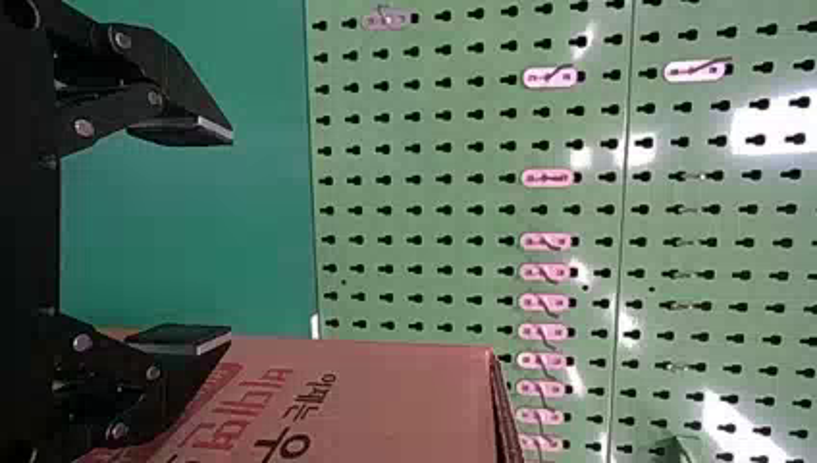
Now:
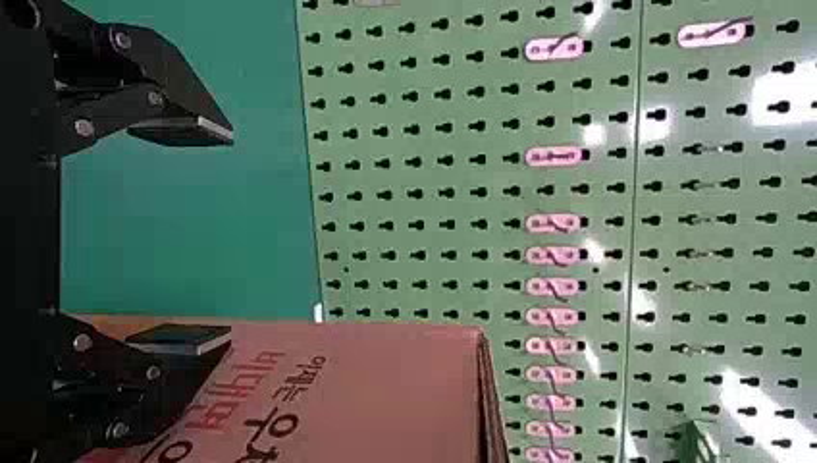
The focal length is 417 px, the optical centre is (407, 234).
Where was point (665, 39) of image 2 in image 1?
[653, 73]
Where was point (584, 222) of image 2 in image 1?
[575, 242]
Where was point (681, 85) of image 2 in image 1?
[666, 116]
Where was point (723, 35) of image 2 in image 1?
[705, 72]
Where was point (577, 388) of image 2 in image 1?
[565, 403]
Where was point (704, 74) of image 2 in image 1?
[688, 107]
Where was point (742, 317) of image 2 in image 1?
[723, 336]
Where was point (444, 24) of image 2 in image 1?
[447, 49]
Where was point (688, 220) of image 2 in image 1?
[673, 243]
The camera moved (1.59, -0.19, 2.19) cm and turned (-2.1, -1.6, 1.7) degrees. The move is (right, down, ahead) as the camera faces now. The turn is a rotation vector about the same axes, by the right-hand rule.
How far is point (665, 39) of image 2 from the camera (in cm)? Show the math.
In image 1: (653, 73)
Lens distortion: small
With the camera's turn undone = (653, 73) rotated by (2.1, 1.6, -1.7) degrees = (668, 45)
Shift in y = 45 − 39 = 6 px, too small to triangulate
Estimated depth ≈ 55.8 cm
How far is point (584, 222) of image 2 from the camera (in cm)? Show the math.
In image 1: (575, 242)
Lens distortion: small
With the camera's turn undone = (575, 242) rotated by (2.1, 1.6, -1.7) degrees = (589, 221)
Shift in x = 589 − 584 = 5 px, too small to triangulate
Estimated depth ≈ 63.0 cm
